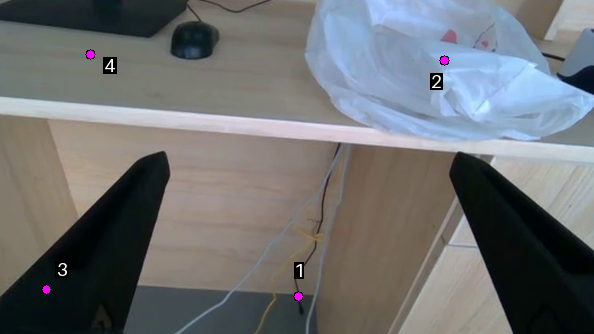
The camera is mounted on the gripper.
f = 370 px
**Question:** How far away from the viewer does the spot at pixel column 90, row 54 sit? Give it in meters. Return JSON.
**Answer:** {"answer_m": 0.412}

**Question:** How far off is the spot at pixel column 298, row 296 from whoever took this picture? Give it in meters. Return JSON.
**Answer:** {"answer_m": 1.166}

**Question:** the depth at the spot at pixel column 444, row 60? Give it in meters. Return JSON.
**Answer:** {"answer_m": 0.242}

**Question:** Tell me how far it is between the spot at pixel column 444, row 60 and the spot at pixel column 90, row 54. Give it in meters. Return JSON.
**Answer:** {"answer_m": 0.376}

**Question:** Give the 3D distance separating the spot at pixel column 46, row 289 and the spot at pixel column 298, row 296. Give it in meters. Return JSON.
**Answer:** {"answer_m": 1.167}

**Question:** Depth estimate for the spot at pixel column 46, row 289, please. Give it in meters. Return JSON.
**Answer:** {"answer_m": 0.069}

